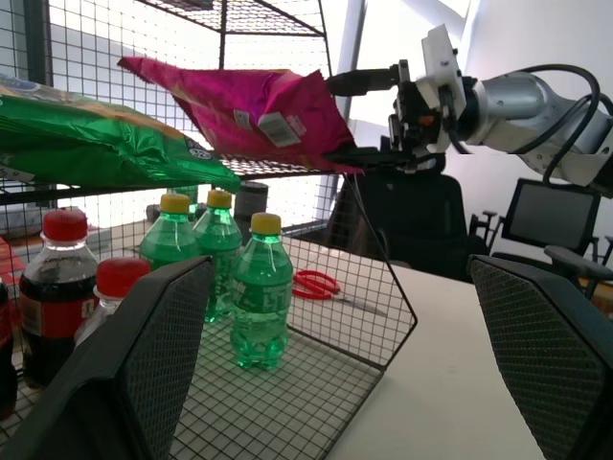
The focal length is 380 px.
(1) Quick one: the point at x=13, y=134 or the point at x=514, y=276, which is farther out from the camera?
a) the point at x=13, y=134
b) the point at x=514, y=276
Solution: a)
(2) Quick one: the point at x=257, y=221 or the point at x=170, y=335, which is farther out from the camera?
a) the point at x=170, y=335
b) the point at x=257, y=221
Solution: b)
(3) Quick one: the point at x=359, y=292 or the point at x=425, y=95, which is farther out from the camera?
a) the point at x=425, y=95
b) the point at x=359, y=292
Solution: b)
